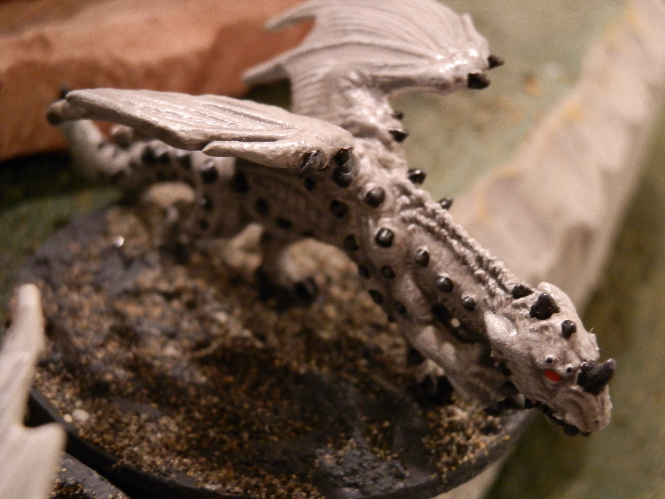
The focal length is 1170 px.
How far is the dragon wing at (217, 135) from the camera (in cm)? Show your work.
Opposite edges: (67, 94), (352, 146)
True size ≈ 3.3 cm
Size in pixels = √((352 - 67)² + (146 - 94)²) = 290 px
Depth = focal length × true size / size in pixels = 1170 × 3.3 / 290 = 13.3 cm
